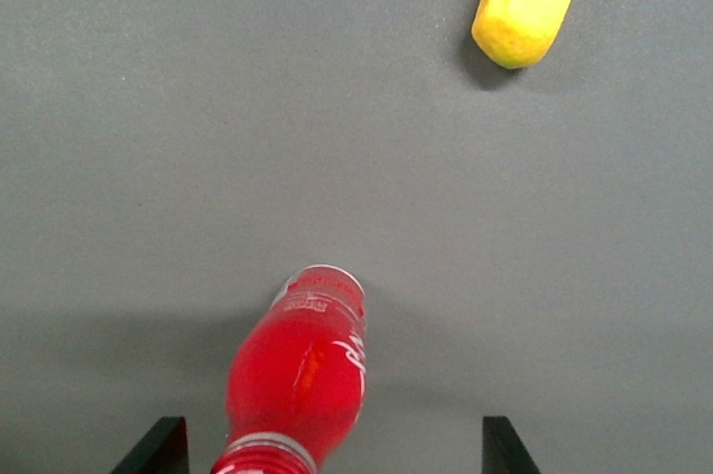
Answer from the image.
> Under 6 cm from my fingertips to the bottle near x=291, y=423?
yes
